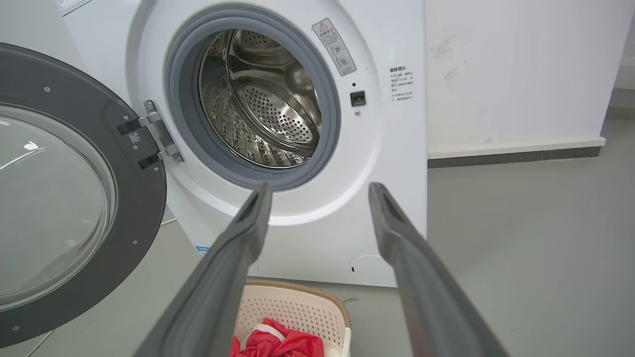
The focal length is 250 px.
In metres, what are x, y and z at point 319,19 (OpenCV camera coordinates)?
(0.006, -0.223, 0.345)

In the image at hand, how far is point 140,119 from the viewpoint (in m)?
0.475

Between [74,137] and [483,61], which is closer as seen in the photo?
[74,137]

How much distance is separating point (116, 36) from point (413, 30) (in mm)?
486

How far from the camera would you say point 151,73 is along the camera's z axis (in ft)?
1.508

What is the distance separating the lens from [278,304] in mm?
553

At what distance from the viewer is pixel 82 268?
42.5cm

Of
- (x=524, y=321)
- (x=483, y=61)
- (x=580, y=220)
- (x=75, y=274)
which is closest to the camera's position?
(x=75, y=274)

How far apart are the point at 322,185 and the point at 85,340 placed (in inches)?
33.62

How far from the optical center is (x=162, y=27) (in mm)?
404

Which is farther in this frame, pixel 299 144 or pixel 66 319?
pixel 299 144

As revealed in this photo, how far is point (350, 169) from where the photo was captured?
18.17 inches

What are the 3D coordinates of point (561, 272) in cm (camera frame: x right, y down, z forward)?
(58.3, 22.8, 55.1)

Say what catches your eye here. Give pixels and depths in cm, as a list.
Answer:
- door (65, 198): 39.7 cm

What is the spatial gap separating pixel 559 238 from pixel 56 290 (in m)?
1.124

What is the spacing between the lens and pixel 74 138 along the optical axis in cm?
39.4

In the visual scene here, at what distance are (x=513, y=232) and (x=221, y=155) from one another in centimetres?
81.3

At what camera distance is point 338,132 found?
1.433 ft
